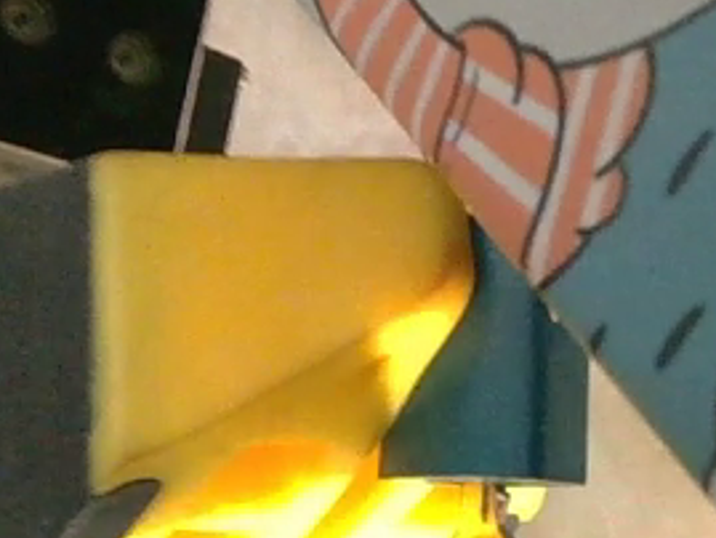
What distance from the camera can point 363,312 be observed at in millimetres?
94

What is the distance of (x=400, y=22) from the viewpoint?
74mm

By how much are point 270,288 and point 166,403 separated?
14 millimetres

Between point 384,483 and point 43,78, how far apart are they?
0.09 metres

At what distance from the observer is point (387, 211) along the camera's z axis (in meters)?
0.10

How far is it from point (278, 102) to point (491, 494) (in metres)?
0.20

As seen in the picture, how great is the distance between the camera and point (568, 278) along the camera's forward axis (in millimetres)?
61

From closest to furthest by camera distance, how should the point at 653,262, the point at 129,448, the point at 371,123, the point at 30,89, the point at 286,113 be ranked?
1. the point at 653,262
2. the point at 129,448
3. the point at 30,89
4. the point at 371,123
5. the point at 286,113

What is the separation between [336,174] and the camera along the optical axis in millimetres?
101

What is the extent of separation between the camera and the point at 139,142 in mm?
176

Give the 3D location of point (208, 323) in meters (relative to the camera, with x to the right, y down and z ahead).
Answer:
(-0.013, 0.005, 0.096)

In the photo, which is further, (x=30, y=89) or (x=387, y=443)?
(x=30, y=89)

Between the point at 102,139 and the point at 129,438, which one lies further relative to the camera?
the point at 102,139

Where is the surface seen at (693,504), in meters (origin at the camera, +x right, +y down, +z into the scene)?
(0.051, 0.036, 0.157)

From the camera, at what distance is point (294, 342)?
94 millimetres

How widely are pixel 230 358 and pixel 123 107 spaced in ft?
0.30

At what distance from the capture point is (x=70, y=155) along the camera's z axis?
17.0 cm

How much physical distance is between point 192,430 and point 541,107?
0.150 feet

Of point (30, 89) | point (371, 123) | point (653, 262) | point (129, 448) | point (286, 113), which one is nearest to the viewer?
point (653, 262)

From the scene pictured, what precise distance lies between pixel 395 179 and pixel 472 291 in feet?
0.04

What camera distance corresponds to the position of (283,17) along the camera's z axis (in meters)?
0.29

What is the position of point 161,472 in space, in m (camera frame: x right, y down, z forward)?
(-0.017, 0.018, 0.094)

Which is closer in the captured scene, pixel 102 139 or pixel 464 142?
pixel 464 142
